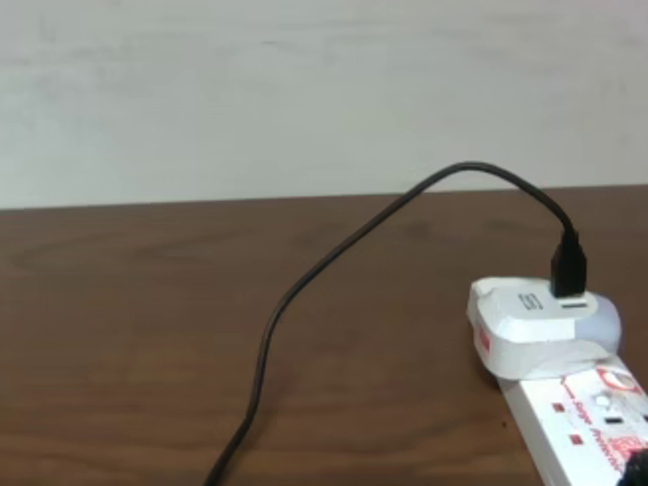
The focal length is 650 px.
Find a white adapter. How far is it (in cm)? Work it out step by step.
Pixel: (547, 340)
Edge pixels: (528, 445), (640, 390)
Size in pixels = √((640 - 528)² + (445 - 390)²) = 125 px
Physical size ≈ 6.6 cm
Depth = focal length · physical size / size in pixels = 650 · 6.6 / 125 = 34.3 cm
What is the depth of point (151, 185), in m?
0.623
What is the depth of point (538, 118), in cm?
58.1
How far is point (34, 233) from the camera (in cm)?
58.8
